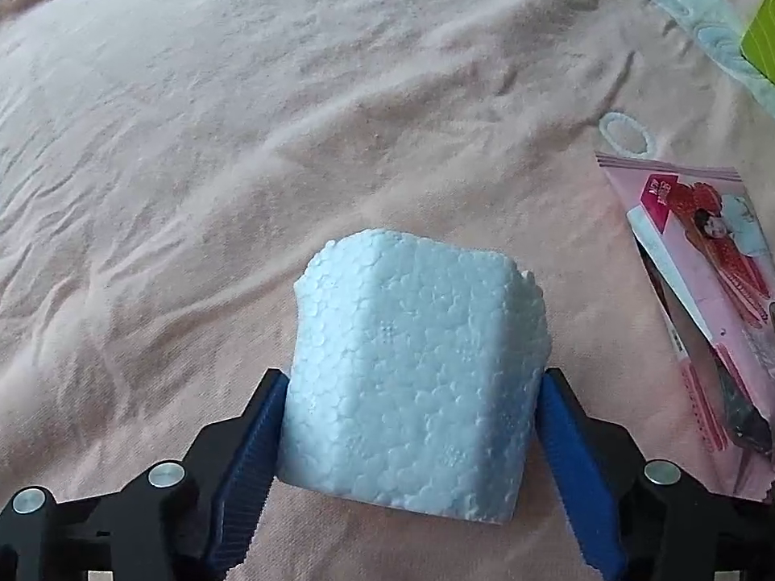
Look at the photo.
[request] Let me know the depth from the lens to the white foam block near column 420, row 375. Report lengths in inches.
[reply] 4.0 in
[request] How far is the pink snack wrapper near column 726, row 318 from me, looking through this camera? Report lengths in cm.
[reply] 12.2 cm
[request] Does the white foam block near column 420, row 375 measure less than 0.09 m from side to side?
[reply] Yes
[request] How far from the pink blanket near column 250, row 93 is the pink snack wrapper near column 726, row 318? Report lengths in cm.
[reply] 19.2 cm
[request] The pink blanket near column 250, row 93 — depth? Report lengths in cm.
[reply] 19.1 cm
